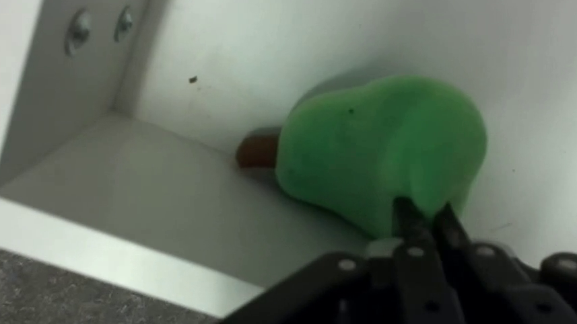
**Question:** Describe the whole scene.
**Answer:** A green pear with a brown stem lies on its side in a white drawer or box, with a small dark speck near it. A black gripper reaches in from the bottom right and touches the pear. A grey, speckled surface is visible in the bottom left corner.

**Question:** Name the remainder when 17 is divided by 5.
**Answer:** Two.

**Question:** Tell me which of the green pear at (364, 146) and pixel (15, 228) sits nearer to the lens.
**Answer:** pixel (15, 228)

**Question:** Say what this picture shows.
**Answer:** A black gripper is touching a green pear with a brown stem that lies inside a white drawer or box.

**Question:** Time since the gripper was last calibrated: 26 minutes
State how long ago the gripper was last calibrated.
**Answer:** 26 minutes.

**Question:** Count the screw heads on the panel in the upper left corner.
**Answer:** Two.

